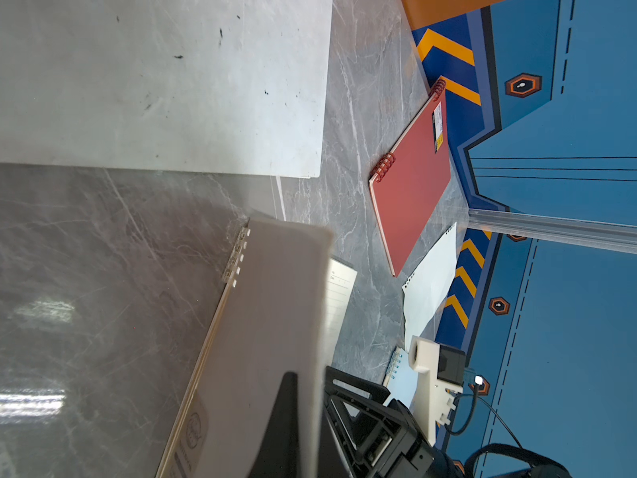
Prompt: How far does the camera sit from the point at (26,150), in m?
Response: It's about 0.112m away.

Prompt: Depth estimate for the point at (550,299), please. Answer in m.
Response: Around 0.692m.

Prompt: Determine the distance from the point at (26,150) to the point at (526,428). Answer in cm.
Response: approx 90.6cm

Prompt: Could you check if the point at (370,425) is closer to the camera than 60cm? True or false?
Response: True

